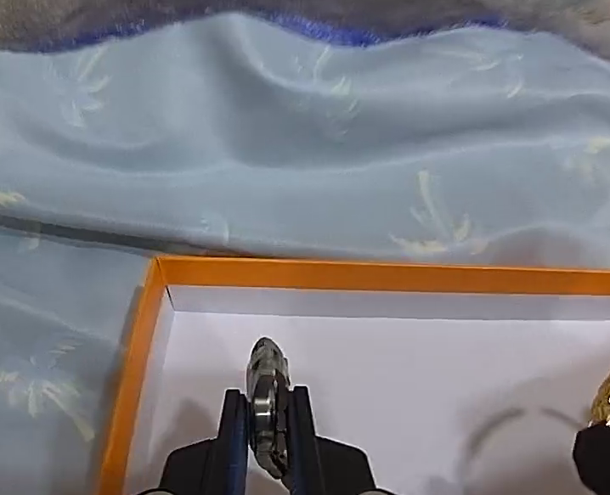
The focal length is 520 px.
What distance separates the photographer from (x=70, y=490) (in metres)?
0.148

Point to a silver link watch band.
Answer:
[270, 396]

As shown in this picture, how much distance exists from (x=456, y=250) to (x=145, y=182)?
0.401 ft

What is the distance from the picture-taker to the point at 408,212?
0.199 m

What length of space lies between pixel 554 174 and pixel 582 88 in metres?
0.046

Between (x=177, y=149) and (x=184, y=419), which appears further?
(x=177, y=149)

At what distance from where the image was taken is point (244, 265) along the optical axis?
17.6cm

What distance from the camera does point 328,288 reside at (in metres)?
0.182

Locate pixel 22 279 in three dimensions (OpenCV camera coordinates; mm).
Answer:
(-113, 12, 188)

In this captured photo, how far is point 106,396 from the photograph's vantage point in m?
0.171

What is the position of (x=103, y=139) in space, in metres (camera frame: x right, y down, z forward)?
(-0.083, -0.045, 0.202)

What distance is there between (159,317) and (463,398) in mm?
110

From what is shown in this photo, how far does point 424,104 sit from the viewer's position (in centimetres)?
20.4

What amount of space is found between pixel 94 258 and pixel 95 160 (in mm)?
41

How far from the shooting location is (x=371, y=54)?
0.213m

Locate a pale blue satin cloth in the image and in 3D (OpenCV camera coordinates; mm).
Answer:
[266, 159], at (-15, -36, 209)

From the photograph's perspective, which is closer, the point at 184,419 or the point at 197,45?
the point at 184,419

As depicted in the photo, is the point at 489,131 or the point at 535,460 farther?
the point at 489,131

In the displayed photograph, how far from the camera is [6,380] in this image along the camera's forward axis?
0.556 ft
